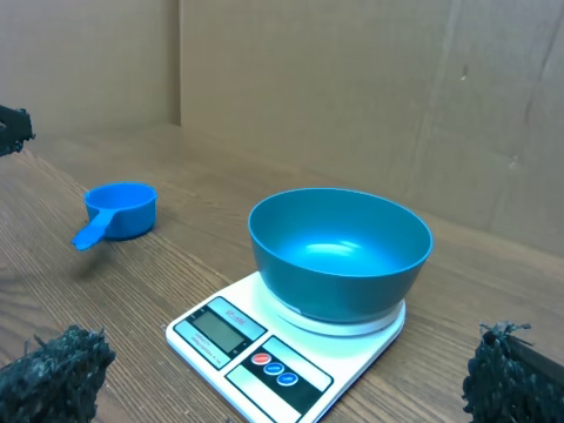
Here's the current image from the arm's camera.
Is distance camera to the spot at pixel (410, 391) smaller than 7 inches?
No.

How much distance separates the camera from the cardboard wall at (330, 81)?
712 millimeters.

